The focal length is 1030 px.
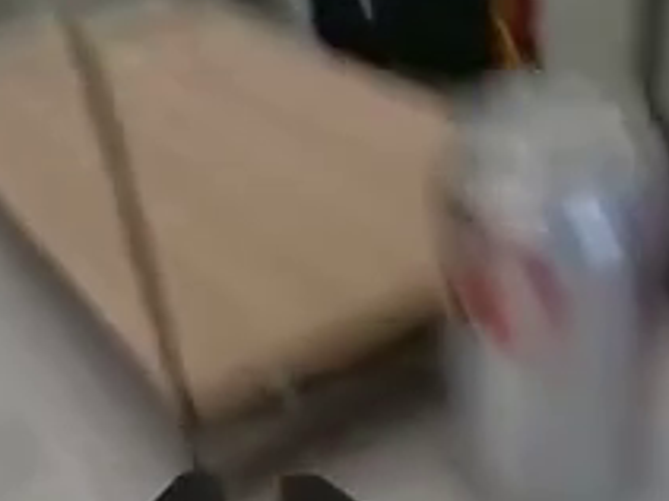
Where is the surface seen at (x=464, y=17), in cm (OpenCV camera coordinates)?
(28.1, -52.6, 248.8)

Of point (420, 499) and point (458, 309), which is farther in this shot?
point (420, 499)

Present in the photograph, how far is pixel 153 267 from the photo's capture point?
1.365 feet

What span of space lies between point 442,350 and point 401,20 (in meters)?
2.311

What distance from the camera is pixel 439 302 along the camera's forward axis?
0.381 meters

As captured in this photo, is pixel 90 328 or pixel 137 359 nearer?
pixel 137 359

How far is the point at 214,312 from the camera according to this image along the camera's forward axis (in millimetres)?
383

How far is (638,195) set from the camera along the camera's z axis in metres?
0.298

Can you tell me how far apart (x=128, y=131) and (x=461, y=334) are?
0.264 m

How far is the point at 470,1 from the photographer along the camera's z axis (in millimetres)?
2464

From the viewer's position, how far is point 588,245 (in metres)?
0.298

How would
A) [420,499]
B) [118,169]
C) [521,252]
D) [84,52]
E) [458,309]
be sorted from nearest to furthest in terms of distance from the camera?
[521,252]
[458,309]
[420,499]
[118,169]
[84,52]

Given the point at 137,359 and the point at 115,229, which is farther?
the point at 115,229

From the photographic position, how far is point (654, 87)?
252.9 cm

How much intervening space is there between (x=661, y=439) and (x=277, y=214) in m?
0.173

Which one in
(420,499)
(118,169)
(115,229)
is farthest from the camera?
(118,169)

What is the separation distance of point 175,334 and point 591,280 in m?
0.149

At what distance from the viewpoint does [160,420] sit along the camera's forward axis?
406 mm

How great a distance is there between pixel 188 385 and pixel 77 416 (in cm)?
9.1

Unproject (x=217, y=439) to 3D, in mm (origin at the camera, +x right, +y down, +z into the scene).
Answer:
(-41, 65, 347)

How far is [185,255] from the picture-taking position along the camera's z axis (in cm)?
42.0

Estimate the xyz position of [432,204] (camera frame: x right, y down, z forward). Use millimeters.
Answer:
(37, -17, 429)

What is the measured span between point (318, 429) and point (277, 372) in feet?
0.130
